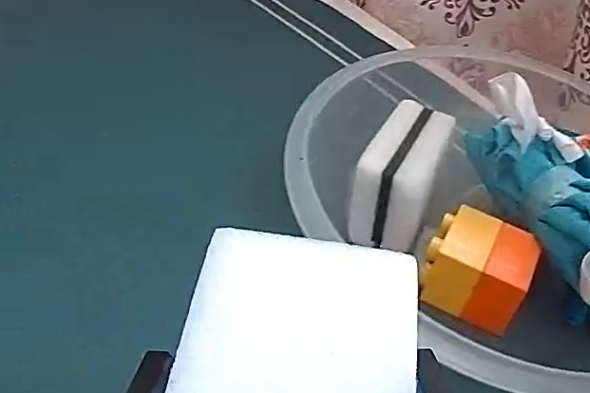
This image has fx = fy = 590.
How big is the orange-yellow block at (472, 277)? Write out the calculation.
Actual size ≈ 4.3 cm
Opposite edges: (456, 315), (499, 219)
Size in pixels = √((499 − 456)² + (315 − 219)²) = 105 px
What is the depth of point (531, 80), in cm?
33.2
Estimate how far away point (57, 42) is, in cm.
36.7
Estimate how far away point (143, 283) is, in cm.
23.7
